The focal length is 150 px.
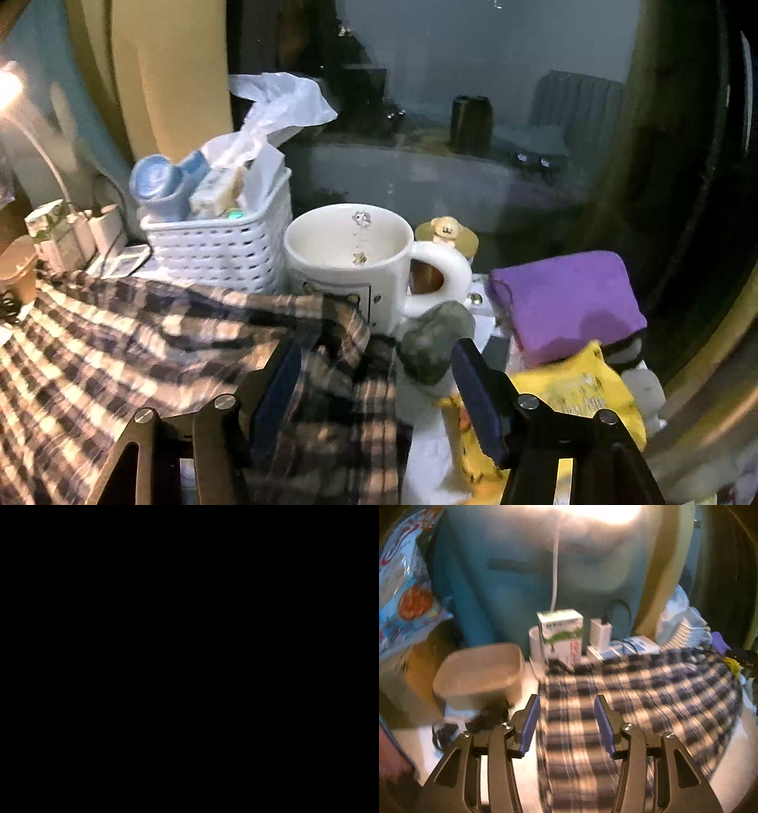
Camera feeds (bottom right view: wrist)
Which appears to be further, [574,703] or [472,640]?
[472,640]

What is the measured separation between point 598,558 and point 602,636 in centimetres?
15.0

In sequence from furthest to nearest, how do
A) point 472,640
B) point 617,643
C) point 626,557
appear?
point 617,643 → point 472,640 → point 626,557

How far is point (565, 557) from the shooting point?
176 mm

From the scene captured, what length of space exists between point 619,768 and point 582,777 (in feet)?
0.152

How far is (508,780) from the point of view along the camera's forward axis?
4.0 centimetres

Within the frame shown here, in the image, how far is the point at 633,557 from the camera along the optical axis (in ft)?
0.571

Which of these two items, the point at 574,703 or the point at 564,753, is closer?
the point at 564,753

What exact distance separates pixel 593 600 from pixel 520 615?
5.28 inches

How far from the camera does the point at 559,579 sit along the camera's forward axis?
20.8 cm

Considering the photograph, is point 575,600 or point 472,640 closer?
point 575,600

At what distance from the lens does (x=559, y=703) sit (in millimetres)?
214

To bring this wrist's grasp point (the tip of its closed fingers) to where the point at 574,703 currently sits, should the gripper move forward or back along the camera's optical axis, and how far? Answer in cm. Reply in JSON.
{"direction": "forward", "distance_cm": 8.3}

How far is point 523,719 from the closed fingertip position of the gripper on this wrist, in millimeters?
54

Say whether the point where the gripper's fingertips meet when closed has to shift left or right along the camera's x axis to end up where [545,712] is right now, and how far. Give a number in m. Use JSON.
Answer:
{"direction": "left", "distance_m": 0.032}

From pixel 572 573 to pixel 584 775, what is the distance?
28.1cm

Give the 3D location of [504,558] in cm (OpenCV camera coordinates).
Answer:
(-9.3, -15.3, 16.2)

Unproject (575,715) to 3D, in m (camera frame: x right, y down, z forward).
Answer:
(0.012, 0.077, 0.198)

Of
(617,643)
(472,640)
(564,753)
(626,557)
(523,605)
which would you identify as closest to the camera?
(564,753)

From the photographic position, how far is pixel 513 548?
0.500ft

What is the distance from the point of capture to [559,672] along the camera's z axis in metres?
0.240

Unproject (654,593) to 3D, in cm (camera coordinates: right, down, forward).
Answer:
(19.5, -15.3, 25.8)

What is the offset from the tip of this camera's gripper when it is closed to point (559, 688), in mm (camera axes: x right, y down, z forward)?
(-13, 10, 104)

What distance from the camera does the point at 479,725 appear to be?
15.8cm

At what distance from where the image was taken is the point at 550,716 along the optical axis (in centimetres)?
19.6

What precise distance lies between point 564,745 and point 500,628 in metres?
0.230

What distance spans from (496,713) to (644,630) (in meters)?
0.377
